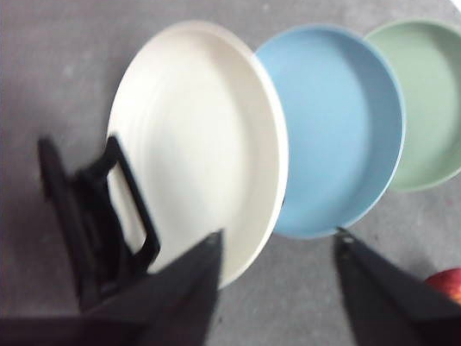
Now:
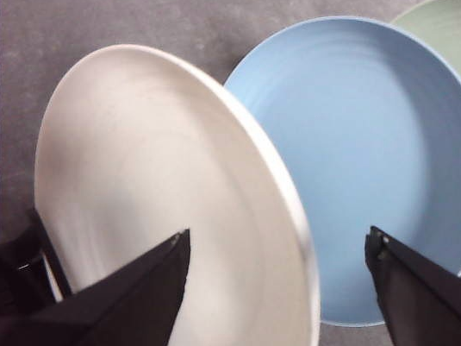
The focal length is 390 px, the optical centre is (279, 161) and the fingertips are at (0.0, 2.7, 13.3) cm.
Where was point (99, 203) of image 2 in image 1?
[153, 141]
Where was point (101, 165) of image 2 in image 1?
[158, 113]
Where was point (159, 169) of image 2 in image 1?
[197, 113]
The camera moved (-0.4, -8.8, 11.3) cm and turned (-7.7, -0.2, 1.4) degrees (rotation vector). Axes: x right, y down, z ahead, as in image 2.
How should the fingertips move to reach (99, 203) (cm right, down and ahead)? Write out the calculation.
Same point in image 1: (153, 141)
Lens distortion: small
With the camera's turn undone = (153, 141) rotated by (7.7, 0.2, -1.4) degrees = (151, 91)
Shift in y = 91 - 203 = -112 px
Pixels from centre = 91 - 161 = -70 px
Depth = (focal length × move down - pixels from centre × move ahead) / shift = (390 × (-8.8) - (-70) × 11.3) / (-112) = (-3432 - (-791)) / (-112) = -2641 / (-112) = 23.6 cm
Right of the camera = (x - centre x) × depth / focal length = (99 - 279) × 23.6 / 390 = -10.9 cm
Down from the camera = (y - centre y) × depth / focal length = (203 - 161) × 23.6 / 390 = 2.5 cm
Offset = (right, down, depth) - fingertips = (-10.9, 2.5, 23.6) - (0.0, 2.7, 13.3) = (-10.9, -0.2, 10.3) cm
Would the fingertips close on that exact spot? no
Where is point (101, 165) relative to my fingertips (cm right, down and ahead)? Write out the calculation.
Same point in image 1: (158, 113)
Lens distortion: small
With the camera's turn undone = (158, 113) rotated by (7.7, 0.2, -1.4) degrees = (155, 62)
Shift in y = 62 - 165 = -103 px
Pixels from centre = 62 - 161 = -99 px
Depth = (focal length × move down - pixels from centre × move ahead) / shift = (390 × (-8.8) - (-99) × 11.3) / (-103) = (-3432 - (-1118.7)) / (-103) = -2313.3 / (-103) = 22.5 cm
Right of the camera = (x - centre x) × depth / focal length = (101 - 279) × 22.5 / 390 = -10.3 cm
Down from the camera = (y - centre y) × depth / focal length = (165 - 161) × 22.5 / 390 = 0.2 cm
Offset = (right, down, depth) - fingertips = (-10.3, 0.2, 22.5) - (0.0, 2.7, 13.3) = (-10.3, -2.5, 9.2) cm
Would the fingertips close on that exact spot? no
